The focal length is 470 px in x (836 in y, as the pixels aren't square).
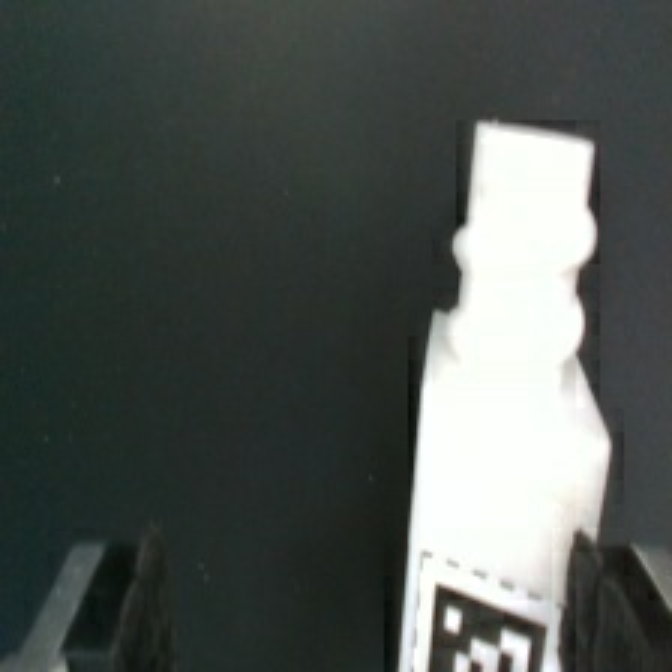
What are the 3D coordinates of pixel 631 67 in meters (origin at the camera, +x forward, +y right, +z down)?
(0.095, 0.058, -0.030)

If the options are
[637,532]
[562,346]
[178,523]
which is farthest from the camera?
[178,523]

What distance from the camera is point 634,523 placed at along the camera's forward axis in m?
0.108

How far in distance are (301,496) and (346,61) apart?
2.56 inches

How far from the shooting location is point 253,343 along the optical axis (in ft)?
0.415

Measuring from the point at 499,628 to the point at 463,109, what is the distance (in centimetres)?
6.1

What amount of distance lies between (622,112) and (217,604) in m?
0.127

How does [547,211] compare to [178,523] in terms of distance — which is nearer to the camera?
[547,211]

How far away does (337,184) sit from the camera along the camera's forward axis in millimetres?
114

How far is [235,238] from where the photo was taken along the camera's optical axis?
4.85 inches

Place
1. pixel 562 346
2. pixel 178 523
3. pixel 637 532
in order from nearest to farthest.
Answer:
pixel 562 346, pixel 637 532, pixel 178 523

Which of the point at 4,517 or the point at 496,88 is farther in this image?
the point at 4,517

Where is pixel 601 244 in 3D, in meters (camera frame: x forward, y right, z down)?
(0.102, 0.056, -0.010)

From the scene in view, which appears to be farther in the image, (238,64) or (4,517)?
(4,517)

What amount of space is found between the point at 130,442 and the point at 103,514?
1.9 cm

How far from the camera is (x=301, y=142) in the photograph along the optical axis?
0.115 meters

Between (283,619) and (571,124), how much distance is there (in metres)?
0.104

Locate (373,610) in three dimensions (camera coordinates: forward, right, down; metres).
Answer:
(0.129, 0.009, 0.043)

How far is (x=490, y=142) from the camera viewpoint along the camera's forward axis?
0.288ft

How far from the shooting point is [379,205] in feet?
0.368

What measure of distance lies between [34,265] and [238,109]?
7.3 cm

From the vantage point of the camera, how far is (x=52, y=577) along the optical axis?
160 mm

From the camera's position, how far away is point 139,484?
0.472 feet
